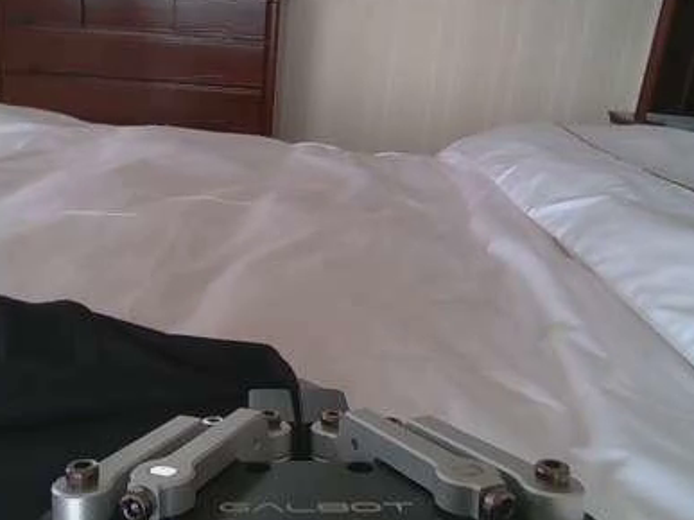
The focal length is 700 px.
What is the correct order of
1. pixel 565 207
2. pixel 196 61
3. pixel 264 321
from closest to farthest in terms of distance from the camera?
pixel 264 321 < pixel 565 207 < pixel 196 61

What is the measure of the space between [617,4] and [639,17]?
108 mm

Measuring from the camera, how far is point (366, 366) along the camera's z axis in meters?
0.508

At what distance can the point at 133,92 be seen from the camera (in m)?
2.664

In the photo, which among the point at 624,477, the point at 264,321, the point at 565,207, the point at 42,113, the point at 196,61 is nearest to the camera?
the point at 624,477

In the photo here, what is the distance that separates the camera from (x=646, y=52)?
10.311 feet

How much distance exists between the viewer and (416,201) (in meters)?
0.981

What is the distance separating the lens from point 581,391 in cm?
53.6

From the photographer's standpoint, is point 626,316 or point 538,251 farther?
point 538,251

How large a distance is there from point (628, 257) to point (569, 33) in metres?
2.648

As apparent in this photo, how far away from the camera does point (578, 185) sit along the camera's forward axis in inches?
36.38

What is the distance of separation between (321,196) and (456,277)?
290 mm

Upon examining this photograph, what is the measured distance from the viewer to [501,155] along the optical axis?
1.149m

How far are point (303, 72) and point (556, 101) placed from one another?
1124 millimetres

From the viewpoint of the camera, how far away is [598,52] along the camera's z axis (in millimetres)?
3139

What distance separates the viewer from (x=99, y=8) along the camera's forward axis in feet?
8.355

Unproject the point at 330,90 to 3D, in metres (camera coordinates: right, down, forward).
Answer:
(-0.077, -0.767, 3.171)

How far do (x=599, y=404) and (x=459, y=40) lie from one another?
9.219 feet

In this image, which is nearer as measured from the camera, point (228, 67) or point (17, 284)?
point (17, 284)

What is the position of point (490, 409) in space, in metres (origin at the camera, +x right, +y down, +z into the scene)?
(0.094, 0.100, 0.488)

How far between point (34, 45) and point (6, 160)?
197.5cm

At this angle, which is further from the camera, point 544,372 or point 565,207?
point 565,207

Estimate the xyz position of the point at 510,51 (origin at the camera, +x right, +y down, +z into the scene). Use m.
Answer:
(0.700, -0.909, 3.127)
